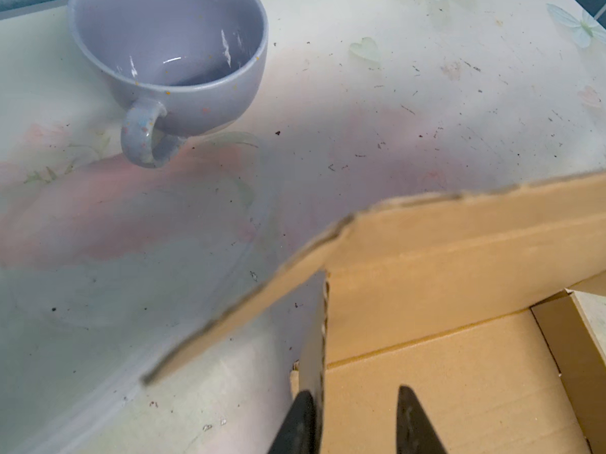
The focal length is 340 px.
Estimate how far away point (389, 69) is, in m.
0.371
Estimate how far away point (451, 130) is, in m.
0.358
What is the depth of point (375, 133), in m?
0.332
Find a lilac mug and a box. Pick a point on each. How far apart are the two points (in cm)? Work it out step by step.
Lilac mug: pixel (167, 20), depth: about 27.3 cm
Box: pixel (483, 336), depth: about 26.4 cm
Gap in the image plane: about 33.9 cm
Depth gap = 27.3 - 26.4 = 0.9 cm
Distance = sqrt(gap in the image plane^2 + depth gap^2) = sqrt(33.9^2 + 0.9^2) = 33.9 cm
